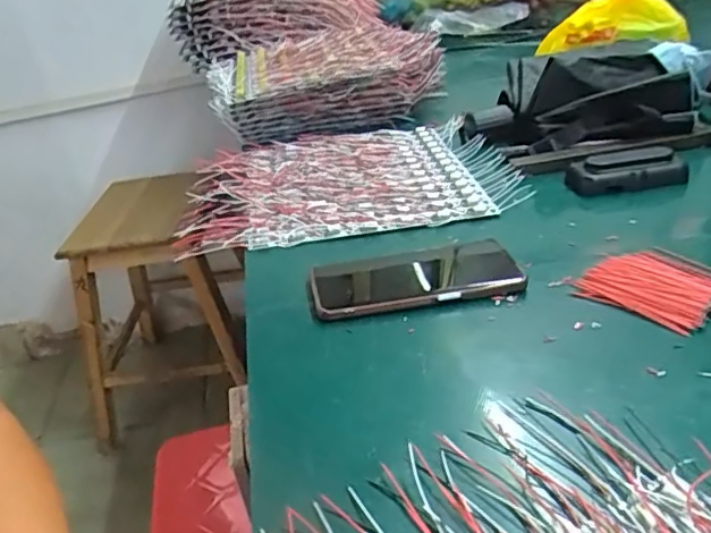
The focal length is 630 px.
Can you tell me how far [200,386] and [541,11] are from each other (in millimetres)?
1061

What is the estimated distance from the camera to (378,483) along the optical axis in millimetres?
340

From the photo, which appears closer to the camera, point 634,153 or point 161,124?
point 634,153

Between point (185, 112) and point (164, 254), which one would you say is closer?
point (164, 254)

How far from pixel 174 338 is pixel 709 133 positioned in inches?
55.75

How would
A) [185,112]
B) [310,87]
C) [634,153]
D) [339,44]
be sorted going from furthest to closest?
1. [185,112]
2. [339,44]
3. [310,87]
4. [634,153]

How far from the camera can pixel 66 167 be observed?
5.028ft

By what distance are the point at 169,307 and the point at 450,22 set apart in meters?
1.03

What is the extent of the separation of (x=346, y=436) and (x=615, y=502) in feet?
0.48

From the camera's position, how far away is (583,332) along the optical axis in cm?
43.9

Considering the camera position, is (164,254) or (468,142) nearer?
(468,142)

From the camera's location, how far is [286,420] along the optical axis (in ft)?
1.29

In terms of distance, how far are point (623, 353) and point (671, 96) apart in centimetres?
38.8

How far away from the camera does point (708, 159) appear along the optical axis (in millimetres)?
687

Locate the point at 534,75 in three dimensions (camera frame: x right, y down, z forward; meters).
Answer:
(0.206, -0.220, 0.741)

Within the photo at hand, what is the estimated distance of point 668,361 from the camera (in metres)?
0.40

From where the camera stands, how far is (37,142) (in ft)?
4.92

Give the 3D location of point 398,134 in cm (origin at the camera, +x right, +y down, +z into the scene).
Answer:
(5.6, -17.5, 84.1)

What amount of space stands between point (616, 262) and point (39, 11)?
1446 millimetres

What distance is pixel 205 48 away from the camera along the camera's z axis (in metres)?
1.21

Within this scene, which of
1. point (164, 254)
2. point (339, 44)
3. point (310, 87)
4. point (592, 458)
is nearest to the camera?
point (592, 458)

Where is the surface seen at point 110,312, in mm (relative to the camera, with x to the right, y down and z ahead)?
(-678, 127, 1715)

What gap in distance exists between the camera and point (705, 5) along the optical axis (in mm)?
1212
